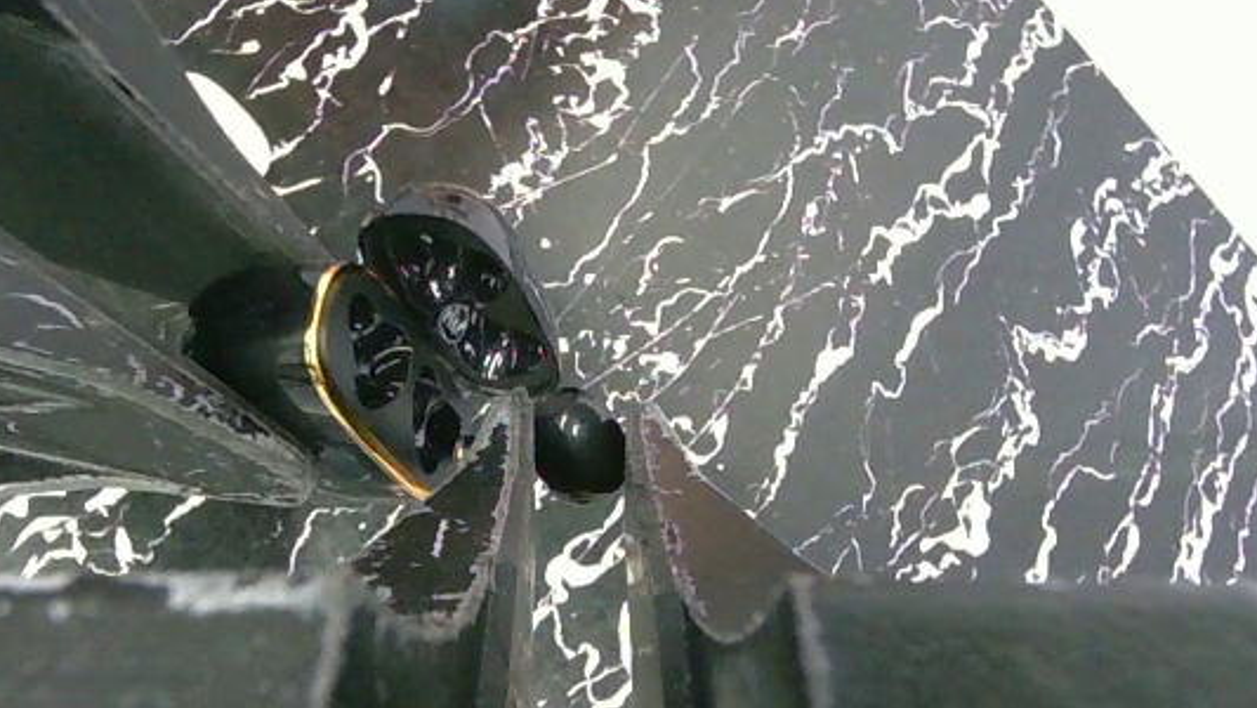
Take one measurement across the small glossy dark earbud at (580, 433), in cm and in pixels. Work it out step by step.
Real size ≈ 1.6 cm
Edge pixels: (580, 392), (580, 494)
Size in pixels = 494 − 392 = 102 px
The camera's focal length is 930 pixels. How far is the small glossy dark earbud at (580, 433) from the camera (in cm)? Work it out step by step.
Distance = focal length × real size / size in pixels = 930 × 1.6 / 102 = 14.6 cm
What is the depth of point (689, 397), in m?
0.450
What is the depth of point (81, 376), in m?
0.106
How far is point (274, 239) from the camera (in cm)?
13.8
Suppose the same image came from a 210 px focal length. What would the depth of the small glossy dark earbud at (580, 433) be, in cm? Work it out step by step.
Distance = focal length × real size / size in pixels = 210 × 1.6 / 102 = 3.3 cm
